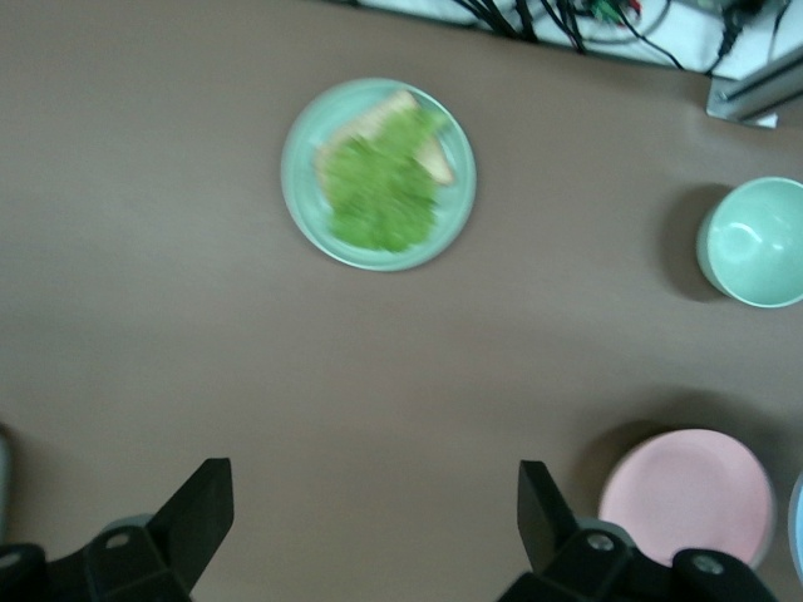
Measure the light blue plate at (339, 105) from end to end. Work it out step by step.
True size ≈ 20.6 cm
Edge pixels: (281, 174), (474, 174)
Size in pixels = 474 - 281 = 193 px
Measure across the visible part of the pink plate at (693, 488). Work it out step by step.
True size ≈ 18.2 cm
Edge pixels: (603, 496), (773, 498)
Size in pixels = √((773 - 603)² + (498 - 496)²) = 170 px
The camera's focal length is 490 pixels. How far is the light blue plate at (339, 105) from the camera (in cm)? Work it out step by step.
Distance from the camera = focal length · true size / size in pixels = 490 · 20.6 / 193 = 52.3 cm
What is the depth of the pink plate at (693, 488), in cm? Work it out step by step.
Distance from the camera = focal length · true size / size in pixels = 490 · 18.2 / 170 = 52.5 cm
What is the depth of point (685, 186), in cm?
54.5
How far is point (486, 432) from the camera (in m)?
0.55
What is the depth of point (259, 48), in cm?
52.6
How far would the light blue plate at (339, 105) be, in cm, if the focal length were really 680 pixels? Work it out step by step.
Distance from the camera = focal length · true size / size in pixels = 680 · 20.6 / 193 = 72.6 cm
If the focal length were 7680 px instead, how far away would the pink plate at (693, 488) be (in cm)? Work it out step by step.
Distance from the camera = focal length · true size / size in pixels = 7680 · 18.2 / 170 = 822.2 cm
